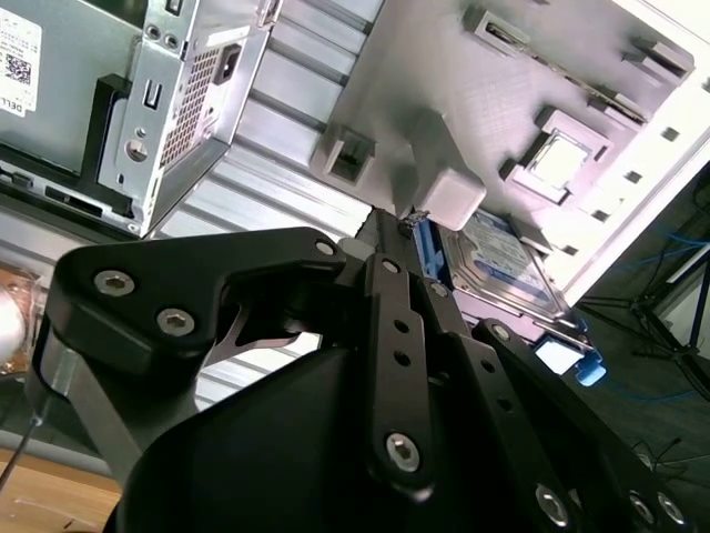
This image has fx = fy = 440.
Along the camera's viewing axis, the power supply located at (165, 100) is 7 inches out.
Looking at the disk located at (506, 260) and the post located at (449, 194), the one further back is the disk.
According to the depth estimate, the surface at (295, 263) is 4 inches from the camera.
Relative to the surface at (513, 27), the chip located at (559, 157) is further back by 2 inches.
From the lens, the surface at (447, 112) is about 13 inches away.
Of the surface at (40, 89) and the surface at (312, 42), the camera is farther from the surface at (312, 42).
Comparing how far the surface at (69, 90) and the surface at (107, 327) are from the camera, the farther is the surface at (69, 90).
